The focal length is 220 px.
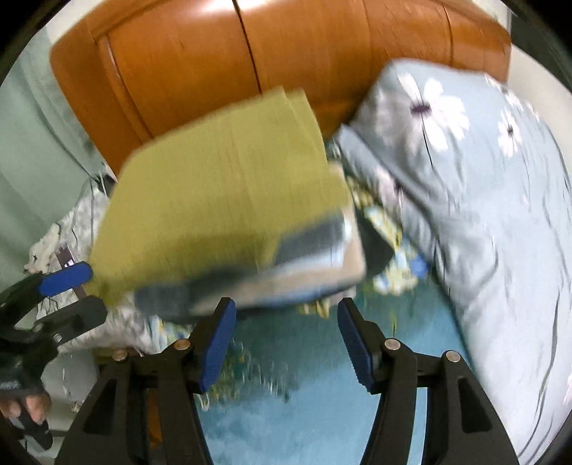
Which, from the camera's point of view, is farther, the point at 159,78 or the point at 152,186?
the point at 159,78

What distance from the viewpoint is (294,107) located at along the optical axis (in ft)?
0.564

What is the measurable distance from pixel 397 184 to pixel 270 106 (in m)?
0.344

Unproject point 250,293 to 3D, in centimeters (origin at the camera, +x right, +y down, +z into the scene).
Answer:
(-3.5, 5.2, 21.7)

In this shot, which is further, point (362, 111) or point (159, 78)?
point (362, 111)

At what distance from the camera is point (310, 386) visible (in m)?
0.306

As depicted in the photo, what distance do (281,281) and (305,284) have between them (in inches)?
1.00

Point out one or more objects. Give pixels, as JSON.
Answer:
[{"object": "blue-grey daisy-print pillow", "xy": [476, 185]}]

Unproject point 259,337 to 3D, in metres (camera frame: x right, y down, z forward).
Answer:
(-0.044, 0.164, 0.354)

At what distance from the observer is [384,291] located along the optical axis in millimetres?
377

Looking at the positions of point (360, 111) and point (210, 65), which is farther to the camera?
point (360, 111)

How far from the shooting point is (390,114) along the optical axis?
0.365 metres

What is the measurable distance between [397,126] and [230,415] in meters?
0.640

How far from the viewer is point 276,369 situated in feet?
1.068

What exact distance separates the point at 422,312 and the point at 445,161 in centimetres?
29.6

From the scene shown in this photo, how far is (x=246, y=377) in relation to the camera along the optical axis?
0.322 metres

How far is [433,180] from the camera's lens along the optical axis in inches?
13.28

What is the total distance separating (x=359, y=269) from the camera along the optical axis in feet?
0.735
